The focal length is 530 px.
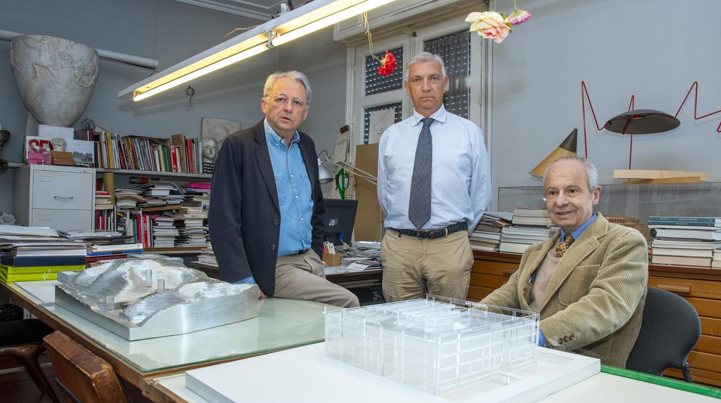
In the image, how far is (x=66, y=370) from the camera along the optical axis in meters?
1.14

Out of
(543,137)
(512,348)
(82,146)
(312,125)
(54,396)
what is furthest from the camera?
(312,125)

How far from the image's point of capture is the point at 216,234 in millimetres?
2141

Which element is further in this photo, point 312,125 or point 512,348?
point 312,125

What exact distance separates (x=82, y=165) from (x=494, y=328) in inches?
179

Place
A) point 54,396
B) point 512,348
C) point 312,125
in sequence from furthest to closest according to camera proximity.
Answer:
point 312,125 → point 54,396 → point 512,348

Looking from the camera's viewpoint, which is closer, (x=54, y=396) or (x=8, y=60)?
(x=54, y=396)

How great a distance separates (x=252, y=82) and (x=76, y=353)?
5622mm

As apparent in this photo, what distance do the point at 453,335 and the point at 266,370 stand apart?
369mm

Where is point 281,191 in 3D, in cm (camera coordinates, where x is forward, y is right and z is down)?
(227, -34, -4)

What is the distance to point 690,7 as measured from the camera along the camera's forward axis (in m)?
3.22

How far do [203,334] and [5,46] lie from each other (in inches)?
187

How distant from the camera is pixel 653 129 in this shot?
3180 mm

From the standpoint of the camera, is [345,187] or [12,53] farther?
[345,187]

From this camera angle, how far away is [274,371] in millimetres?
1002

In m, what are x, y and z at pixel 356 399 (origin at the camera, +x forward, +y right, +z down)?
(0.85, -0.01, 0.32)

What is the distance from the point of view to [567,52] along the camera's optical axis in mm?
3828

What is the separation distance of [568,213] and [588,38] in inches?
93.0

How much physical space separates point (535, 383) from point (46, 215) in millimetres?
4469

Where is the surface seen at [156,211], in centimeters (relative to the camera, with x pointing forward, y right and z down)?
(509, -197, 9)

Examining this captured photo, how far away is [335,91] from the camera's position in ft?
19.2

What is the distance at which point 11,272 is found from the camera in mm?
2184

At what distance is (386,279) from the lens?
2785 mm
